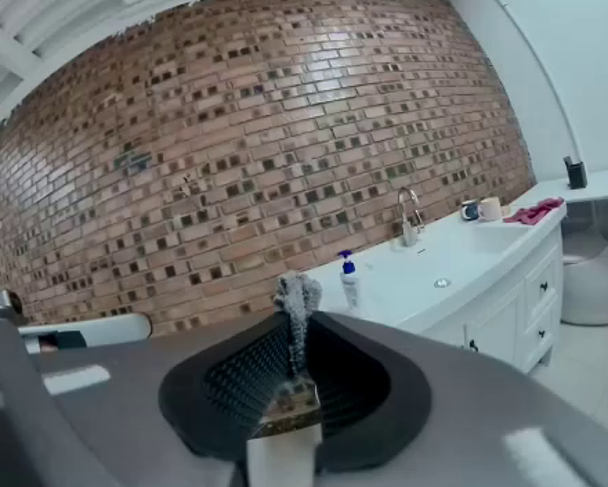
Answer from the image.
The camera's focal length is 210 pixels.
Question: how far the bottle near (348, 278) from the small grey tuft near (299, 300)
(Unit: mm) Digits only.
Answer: 400

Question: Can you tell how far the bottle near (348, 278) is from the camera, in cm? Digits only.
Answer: 49.3

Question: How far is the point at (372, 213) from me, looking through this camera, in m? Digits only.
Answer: 0.869

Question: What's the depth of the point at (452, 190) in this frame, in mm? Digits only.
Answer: 901

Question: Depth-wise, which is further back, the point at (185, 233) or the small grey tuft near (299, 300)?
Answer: point at (185, 233)

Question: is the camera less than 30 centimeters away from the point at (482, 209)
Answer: No

